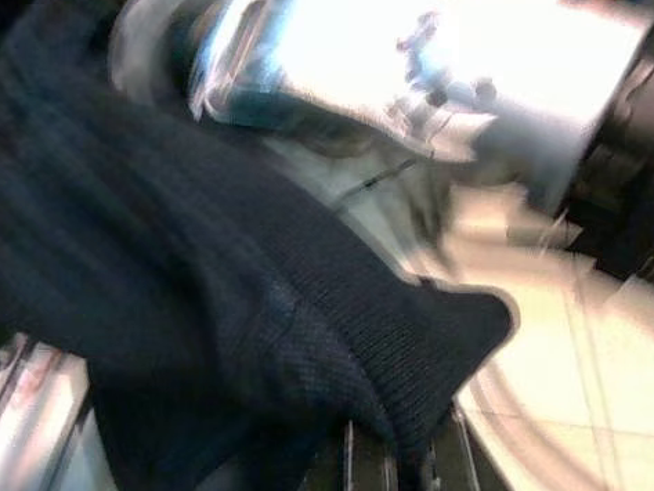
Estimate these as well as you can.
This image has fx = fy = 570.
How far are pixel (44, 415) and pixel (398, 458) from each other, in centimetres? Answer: 93.6
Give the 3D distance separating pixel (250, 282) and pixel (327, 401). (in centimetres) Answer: 2.3
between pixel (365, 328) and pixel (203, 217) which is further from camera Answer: pixel (203, 217)
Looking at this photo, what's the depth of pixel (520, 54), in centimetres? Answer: 13.6
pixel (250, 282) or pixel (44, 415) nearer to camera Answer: pixel (250, 282)
